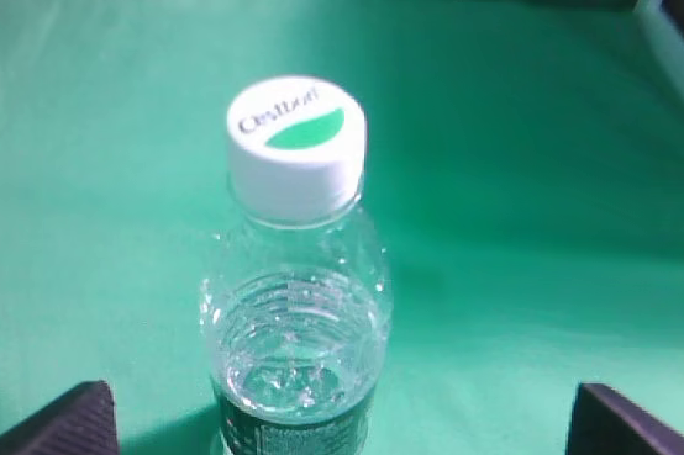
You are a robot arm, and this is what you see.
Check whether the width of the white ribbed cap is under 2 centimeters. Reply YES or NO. NO
